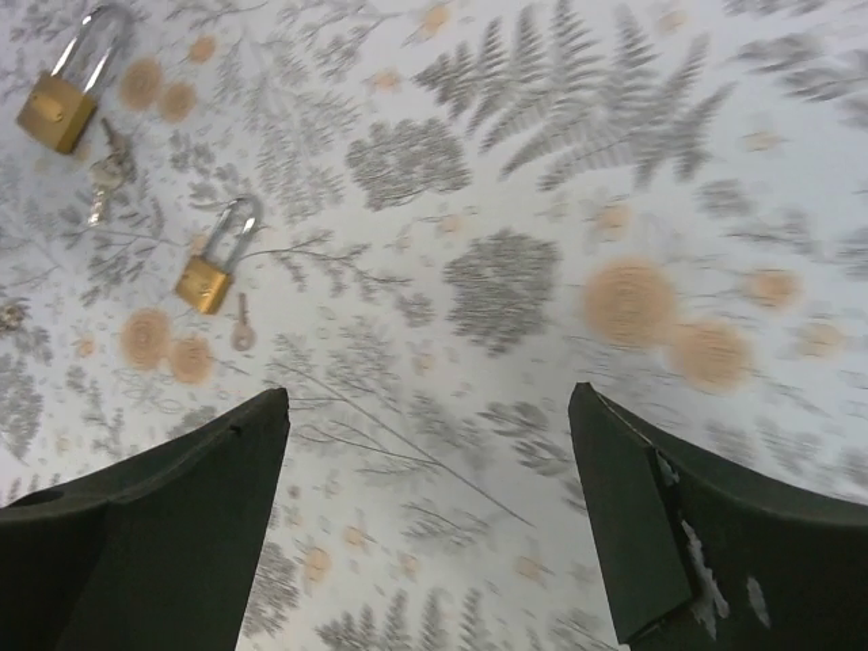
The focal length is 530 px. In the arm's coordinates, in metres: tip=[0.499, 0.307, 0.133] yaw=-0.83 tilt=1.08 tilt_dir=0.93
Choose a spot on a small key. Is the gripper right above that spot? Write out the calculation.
Small key: at (242, 332)
Going straight down, the gripper lands at: (510, 411)
Gap right in the picture ≈ -0.157 m
Gap up in the picture ≈ 0.046 m
Picture right, in the arm's axes = (cos(yaw), sin(yaw)) = (cos(-0.83), sin(-0.83)) = (0.675, -0.738)
Picture up, in the arm's axes = (-sin(yaw), cos(yaw)) = (0.738, 0.675)
Move = gap right × picture right + gap up × picture up = -0.157 × (0.675, -0.738) + 0.046 × (0.738, 0.675) = (-0.072, 0.147) m
New position = tip + move = (0.499, 0.307) + (-0.072, 0.147) = (0.427, 0.454) m
Distance to move = √((-0.072)² + 0.147²) = 0.164 m
Lined up (within 0.02 m)? 0.164 ≥ 0.02, so no
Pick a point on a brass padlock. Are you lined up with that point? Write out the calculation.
Brass padlock: at (204, 285)
Going straight down, the gripper lands at: (510, 411)
Gap right in the picture ≈ -0.176 m
Gap up in the picture ≈ 0.073 m
Picture right, in the arm's axes = (cos(yaw), sin(yaw)) = (cos(-0.83), sin(-0.83)) = (0.675, -0.738)
Picture up, in the arm's axes = (-sin(yaw), cos(yaw)) = (0.738, 0.675)
Move = gap right × picture right + gap up × picture up = -0.176 × (0.675, -0.738) + 0.073 × (0.738, 0.675) = (-0.065, 0.179) m
New position = tip + move = (0.499, 0.307) + (-0.065, 0.179) = (0.434, 0.486) m
Distance to move = √((-0.065)² + 0.179²) = 0.190 m
Lined up (within 0.02 m)? 0.190 ≥ 0.02, so no
